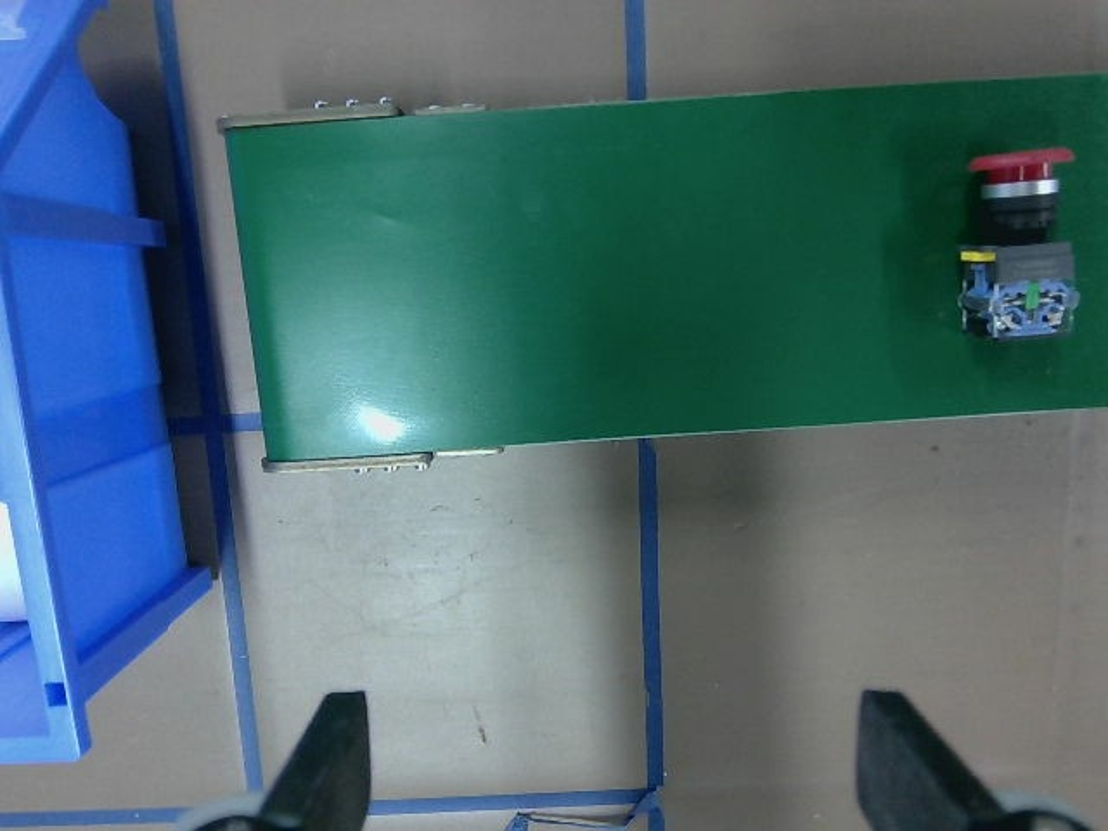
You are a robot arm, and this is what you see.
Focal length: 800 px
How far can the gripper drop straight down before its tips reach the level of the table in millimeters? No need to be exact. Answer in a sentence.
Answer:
The drop is 289 millimetres.
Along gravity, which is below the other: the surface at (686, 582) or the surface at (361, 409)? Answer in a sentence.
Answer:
The surface at (686, 582) is lower.
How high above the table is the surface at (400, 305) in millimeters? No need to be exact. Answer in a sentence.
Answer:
Its height is 68 millimetres.
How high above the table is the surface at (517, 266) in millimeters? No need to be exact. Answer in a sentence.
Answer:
Its height is 68 millimetres.
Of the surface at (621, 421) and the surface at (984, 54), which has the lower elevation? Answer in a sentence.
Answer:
The surface at (984, 54) is lower.
